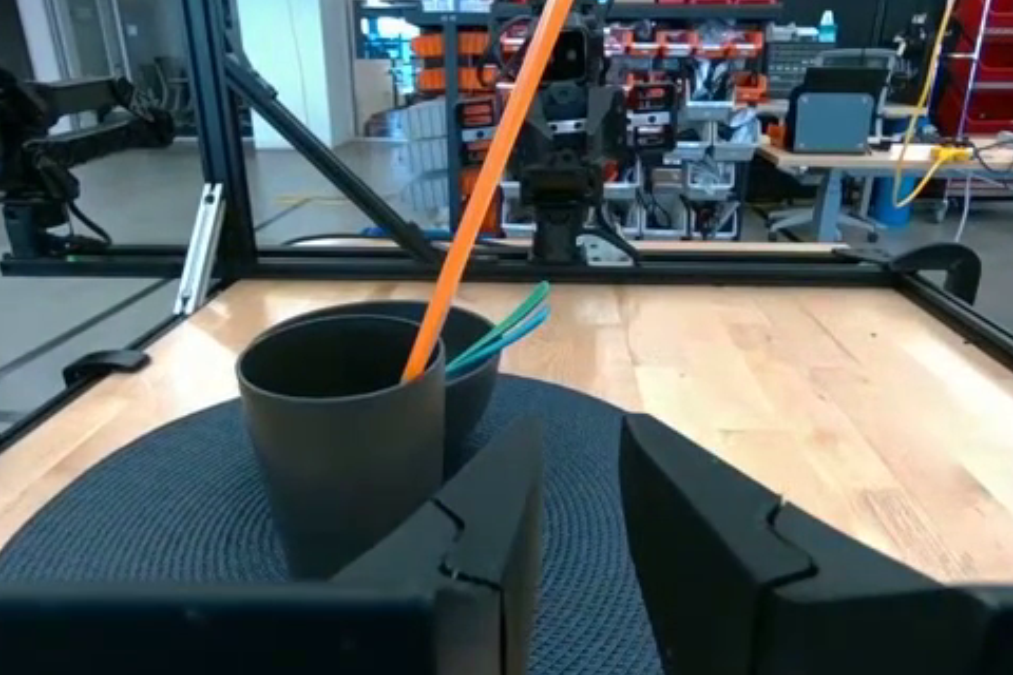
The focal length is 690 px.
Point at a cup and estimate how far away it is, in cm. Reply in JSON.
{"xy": [342, 422], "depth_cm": 22.8}
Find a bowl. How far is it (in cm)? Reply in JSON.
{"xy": [469, 328], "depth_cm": 44.7}
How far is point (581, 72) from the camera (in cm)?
57.0
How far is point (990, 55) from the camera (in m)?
3.704
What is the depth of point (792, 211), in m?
4.087
